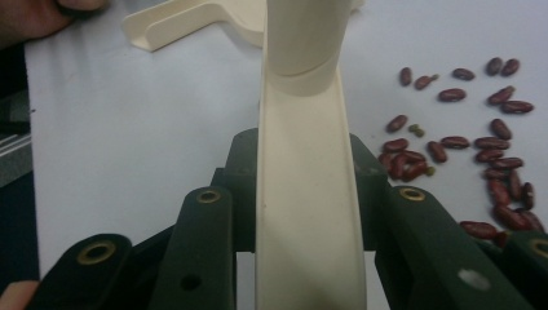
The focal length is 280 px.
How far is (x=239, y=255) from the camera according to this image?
0.147 m

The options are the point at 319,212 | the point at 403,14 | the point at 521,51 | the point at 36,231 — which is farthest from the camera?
the point at 403,14

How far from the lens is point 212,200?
7.3 cm

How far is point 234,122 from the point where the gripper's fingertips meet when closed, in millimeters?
96

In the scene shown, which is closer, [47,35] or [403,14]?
[403,14]

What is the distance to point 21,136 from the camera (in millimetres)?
1048

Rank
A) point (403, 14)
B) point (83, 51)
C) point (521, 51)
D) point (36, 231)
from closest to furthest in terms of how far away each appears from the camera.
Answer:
point (36, 231)
point (521, 51)
point (403, 14)
point (83, 51)

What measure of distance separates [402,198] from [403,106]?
0.441ft

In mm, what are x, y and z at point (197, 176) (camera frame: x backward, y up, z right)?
(-178, -14, -48)

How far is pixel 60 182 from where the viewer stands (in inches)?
7.39

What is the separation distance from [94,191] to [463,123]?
0.239 metres

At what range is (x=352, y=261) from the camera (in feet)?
0.219

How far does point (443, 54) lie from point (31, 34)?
0.368 meters

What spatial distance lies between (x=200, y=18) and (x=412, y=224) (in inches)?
9.65

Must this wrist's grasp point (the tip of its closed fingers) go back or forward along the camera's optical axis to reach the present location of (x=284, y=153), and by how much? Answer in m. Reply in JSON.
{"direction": "back", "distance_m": 0.031}

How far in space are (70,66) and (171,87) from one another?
0.354ft

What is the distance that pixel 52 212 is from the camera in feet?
0.580

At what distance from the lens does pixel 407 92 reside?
0.631ft

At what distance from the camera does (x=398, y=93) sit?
193 mm

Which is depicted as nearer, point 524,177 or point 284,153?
point 284,153

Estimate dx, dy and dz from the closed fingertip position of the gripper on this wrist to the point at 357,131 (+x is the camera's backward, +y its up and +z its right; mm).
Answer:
(-69, 22, 45)

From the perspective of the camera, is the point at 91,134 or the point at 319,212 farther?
the point at 91,134

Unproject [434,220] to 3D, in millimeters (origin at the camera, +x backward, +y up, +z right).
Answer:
(-63, -15, 36)

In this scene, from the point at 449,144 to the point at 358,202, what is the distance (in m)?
0.121

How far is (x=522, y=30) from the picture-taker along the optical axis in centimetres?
20.9

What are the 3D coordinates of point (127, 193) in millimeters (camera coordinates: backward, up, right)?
(-178, -24, -93)

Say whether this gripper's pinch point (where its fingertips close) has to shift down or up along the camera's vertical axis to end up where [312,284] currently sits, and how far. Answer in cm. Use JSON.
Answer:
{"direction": "down", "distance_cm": 2.4}
